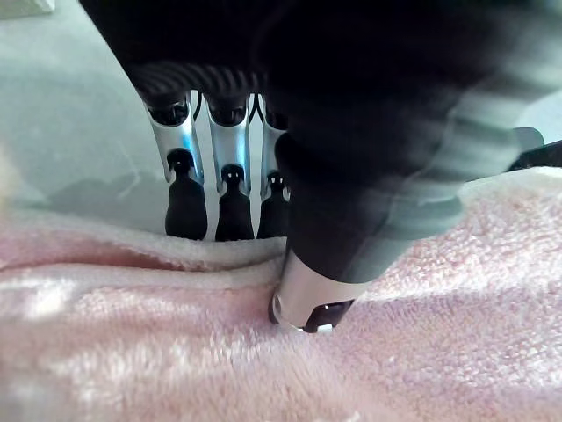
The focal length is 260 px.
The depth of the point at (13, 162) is 14.4 cm.
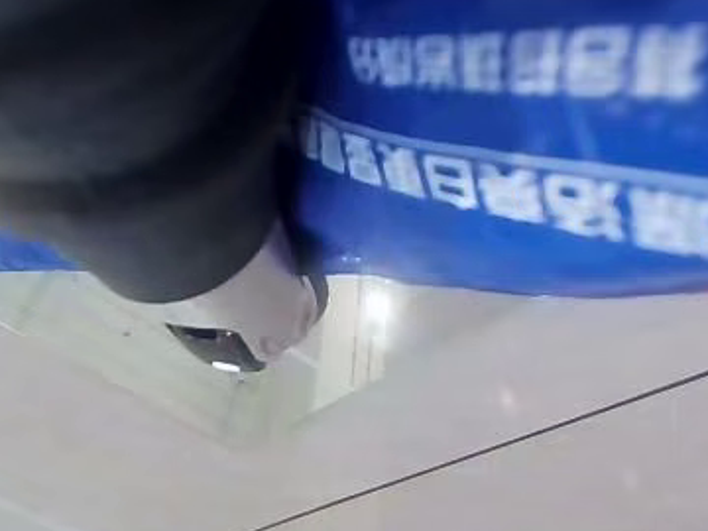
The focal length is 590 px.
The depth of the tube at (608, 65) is 7.7 cm.
